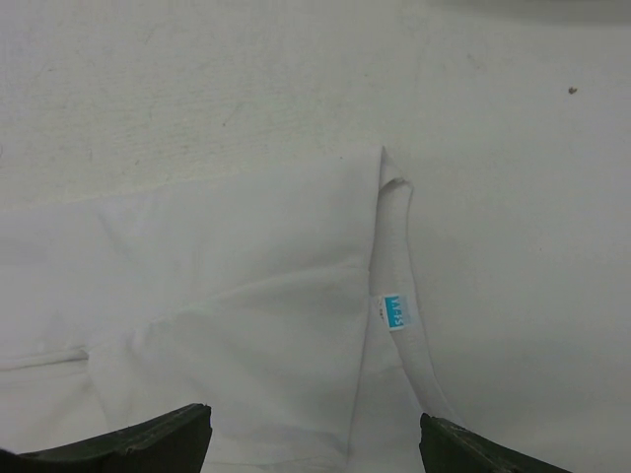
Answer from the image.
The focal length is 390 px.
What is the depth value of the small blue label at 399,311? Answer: Maybe 10.1 inches.
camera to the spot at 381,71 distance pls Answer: It's about 11.4 inches away.
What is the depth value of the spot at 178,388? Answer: Close to 9.7 inches.
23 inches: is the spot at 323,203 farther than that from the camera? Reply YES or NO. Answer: NO
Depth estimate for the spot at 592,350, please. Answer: It's 10.0 inches away.
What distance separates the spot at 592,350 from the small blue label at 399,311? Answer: Approximately 5.1 inches.
